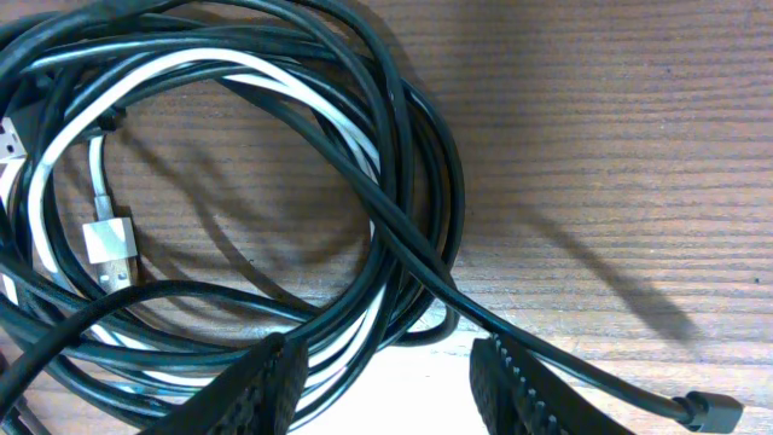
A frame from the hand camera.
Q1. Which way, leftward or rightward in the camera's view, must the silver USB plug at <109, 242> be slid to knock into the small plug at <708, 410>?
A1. rightward

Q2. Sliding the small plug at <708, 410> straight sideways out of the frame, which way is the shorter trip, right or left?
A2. right

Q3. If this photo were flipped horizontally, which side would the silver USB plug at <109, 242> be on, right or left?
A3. right

